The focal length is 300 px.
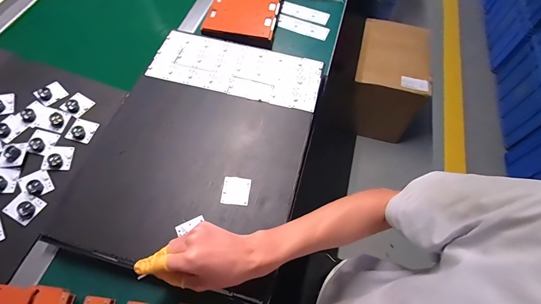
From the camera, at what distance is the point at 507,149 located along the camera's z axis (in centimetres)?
128.8

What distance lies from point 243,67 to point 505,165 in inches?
51.18

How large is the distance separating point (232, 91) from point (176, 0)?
166.1cm

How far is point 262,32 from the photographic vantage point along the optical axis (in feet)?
2.252

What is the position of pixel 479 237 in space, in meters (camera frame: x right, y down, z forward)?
(0.208, 0.085, 0.296)

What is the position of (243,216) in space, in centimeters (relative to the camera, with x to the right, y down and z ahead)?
(-4.3, 10.3, 47.4)

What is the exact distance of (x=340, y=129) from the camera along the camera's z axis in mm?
1407

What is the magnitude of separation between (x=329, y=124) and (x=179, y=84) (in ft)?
3.029

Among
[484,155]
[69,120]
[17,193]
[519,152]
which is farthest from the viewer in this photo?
[484,155]

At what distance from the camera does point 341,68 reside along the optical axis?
113.4 cm

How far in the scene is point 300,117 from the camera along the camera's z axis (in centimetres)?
57.5

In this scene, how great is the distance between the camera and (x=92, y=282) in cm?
44.8

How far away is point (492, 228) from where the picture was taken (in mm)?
285

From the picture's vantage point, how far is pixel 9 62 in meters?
0.604

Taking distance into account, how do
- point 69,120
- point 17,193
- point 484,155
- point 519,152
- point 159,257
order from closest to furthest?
point 159,257, point 17,193, point 69,120, point 519,152, point 484,155

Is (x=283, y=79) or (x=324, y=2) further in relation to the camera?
(x=324, y=2)

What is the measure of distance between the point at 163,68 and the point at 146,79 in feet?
0.137

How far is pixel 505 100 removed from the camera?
52.35 inches

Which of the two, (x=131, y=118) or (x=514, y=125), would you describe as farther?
(x=514, y=125)

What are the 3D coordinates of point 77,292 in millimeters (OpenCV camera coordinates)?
(-285, 207, 438)

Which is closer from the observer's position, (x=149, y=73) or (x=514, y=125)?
(x=149, y=73)

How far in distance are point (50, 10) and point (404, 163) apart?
61.75 inches

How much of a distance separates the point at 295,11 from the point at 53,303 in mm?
787
